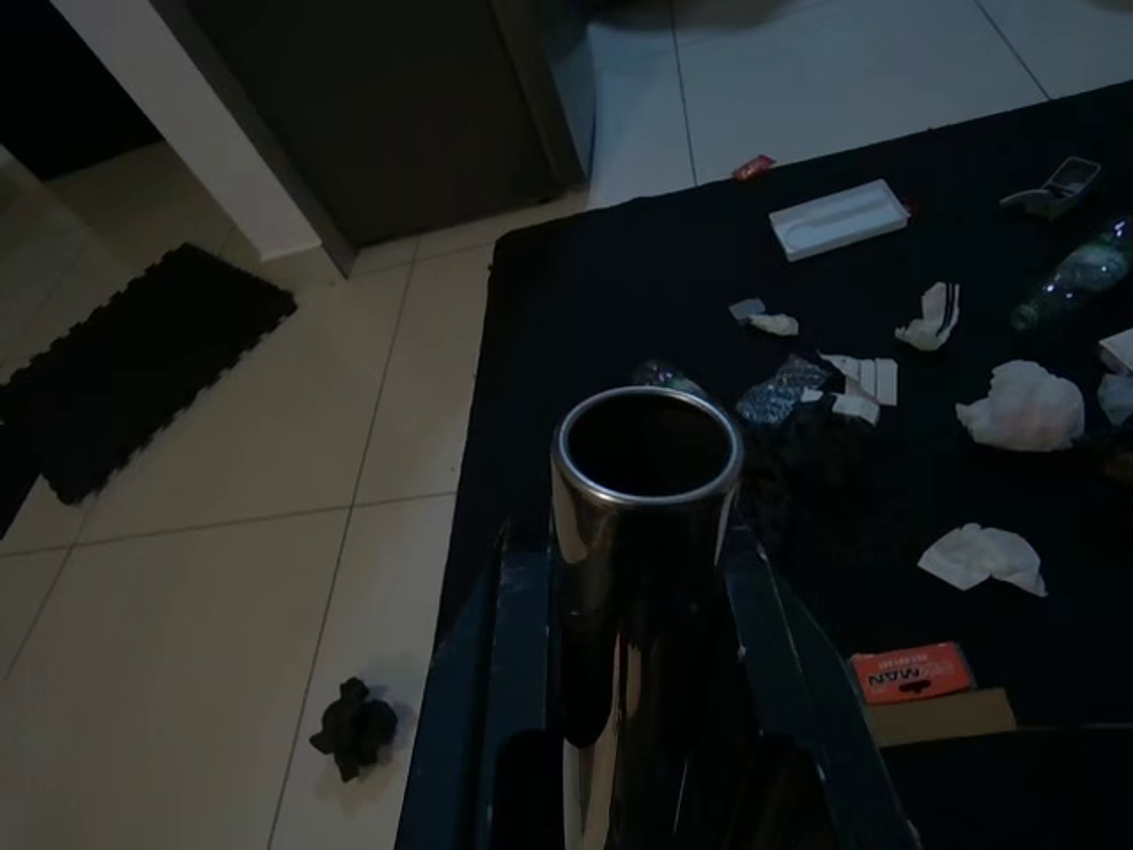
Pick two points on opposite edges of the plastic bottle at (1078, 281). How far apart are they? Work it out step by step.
True size: about 4.3 cm
Opposite edges: (1063, 261), (1090, 296)
Apparent size = sqrt((1090 - 1063)^2 + (296 - 261)^2) = 44 px
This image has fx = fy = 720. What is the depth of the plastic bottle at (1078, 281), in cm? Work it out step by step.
Distance from the camera = focal length * true size / apparent size = 720 * 4.3 / 44 = 70.4 cm
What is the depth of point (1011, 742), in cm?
52.2
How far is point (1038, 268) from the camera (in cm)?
75.4
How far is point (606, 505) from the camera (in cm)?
6.7
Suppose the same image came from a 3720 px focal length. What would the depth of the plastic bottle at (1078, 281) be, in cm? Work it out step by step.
Distance from the camera = focal length * true size / apparent size = 3720 * 4.3 / 44 = 363.5 cm
